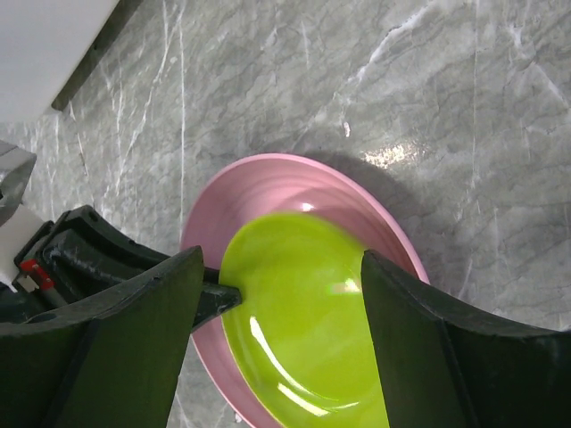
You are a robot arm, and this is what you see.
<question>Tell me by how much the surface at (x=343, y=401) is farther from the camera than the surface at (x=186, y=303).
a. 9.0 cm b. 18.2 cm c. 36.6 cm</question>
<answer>a</answer>
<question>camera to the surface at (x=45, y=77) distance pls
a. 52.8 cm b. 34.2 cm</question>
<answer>b</answer>
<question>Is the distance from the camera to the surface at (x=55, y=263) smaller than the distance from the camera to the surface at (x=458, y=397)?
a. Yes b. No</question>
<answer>b</answer>
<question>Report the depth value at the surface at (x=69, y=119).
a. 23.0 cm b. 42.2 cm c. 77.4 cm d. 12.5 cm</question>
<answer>b</answer>
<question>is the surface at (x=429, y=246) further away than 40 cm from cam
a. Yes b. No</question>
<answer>b</answer>
